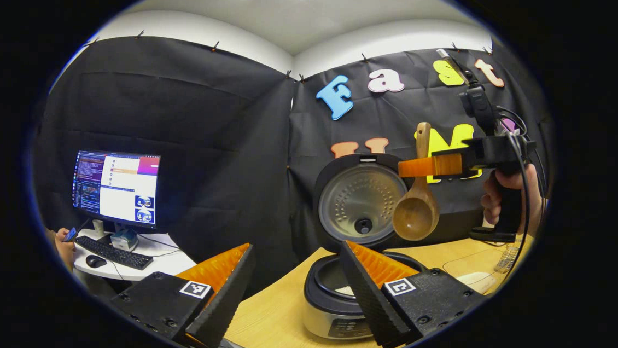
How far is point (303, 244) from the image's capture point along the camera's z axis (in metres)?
0.99

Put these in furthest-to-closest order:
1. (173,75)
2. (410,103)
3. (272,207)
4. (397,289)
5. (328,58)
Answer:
(328,58) → (272,207) → (410,103) → (173,75) → (397,289)

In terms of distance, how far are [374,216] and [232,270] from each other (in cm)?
32.5

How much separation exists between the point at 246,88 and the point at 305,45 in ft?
5.40

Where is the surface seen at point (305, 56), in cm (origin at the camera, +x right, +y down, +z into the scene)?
(-1.0, -172.8, 175.7)

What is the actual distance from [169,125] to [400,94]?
3.949 feet

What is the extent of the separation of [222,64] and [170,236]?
111.5cm

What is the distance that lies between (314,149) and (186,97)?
81.2cm

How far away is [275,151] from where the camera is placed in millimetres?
1063

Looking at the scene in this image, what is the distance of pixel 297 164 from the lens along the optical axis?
3.505 ft

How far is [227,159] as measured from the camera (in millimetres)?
848

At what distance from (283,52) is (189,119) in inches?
74.43

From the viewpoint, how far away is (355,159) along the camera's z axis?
0.32 meters

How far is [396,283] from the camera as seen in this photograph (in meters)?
0.07

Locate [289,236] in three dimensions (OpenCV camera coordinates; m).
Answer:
(-0.119, 0.450, 1.038)

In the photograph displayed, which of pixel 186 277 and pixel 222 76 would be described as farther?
pixel 222 76

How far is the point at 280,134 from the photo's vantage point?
1.11 m

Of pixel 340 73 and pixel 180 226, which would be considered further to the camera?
pixel 340 73

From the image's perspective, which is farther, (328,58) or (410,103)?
(328,58)

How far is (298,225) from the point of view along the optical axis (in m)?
1.02

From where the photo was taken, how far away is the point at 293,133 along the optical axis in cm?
114.2

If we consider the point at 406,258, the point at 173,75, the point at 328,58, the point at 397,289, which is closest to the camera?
the point at 397,289

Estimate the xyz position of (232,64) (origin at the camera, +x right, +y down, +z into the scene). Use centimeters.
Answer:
(-45.9, -76.8, 78.5)
